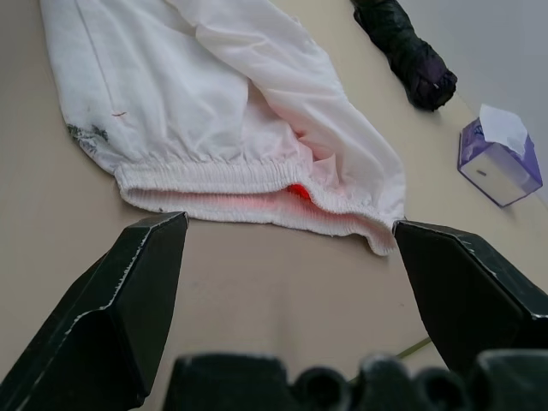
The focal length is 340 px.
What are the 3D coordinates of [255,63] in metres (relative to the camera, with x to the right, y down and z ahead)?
(-0.015, -0.130, 0.311)

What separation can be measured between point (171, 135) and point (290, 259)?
122 millimetres

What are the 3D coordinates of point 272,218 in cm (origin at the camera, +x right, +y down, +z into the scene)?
(0.0, 1.0, 24.4)

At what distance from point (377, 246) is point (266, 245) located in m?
0.108

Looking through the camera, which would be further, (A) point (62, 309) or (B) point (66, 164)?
(B) point (66, 164)

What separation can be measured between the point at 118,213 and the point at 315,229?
0.140 meters

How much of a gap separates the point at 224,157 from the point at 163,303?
18.1cm

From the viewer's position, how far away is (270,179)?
0.834 ft

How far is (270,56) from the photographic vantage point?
32.2 cm

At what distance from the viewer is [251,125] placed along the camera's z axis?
286mm

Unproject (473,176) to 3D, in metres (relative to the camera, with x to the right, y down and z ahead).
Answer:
(0.275, -0.038, 0.462)

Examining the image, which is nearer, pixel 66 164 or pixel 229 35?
pixel 66 164

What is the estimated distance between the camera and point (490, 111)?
49.4cm

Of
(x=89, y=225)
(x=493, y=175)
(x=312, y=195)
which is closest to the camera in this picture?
(x=89, y=225)

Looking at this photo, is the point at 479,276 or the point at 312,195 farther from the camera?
the point at 312,195

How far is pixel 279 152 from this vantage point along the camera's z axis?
0.280 metres

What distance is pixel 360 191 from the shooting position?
0.959 feet

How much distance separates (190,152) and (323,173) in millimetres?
114

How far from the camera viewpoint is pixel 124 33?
10.71 inches

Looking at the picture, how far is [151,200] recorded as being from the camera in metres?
0.204

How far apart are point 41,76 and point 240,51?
162 mm

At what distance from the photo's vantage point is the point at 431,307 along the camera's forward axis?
0.083 metres

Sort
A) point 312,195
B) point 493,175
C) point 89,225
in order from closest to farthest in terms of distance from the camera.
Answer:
point 89,225
point 312,195
point 493,175
